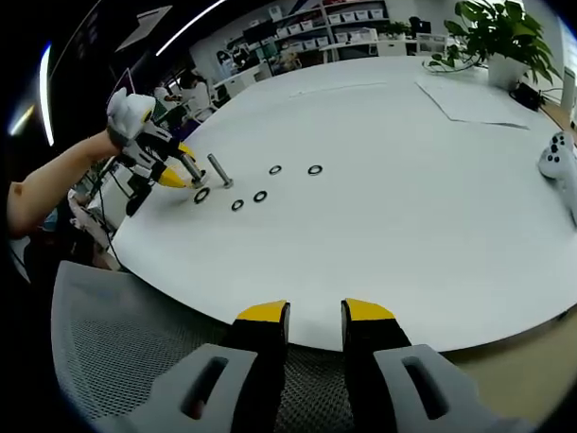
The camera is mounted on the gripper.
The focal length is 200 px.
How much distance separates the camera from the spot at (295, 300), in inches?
Roughly 6.1 inches
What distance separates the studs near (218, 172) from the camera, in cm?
Roughly 28.7 centimetres
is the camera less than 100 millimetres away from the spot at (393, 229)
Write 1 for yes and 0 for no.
0
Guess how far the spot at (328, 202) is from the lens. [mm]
Roughly 210 millimetres
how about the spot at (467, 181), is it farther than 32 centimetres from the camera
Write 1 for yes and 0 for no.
0
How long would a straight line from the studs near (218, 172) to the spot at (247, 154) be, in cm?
Roughly 9.1 centimetres
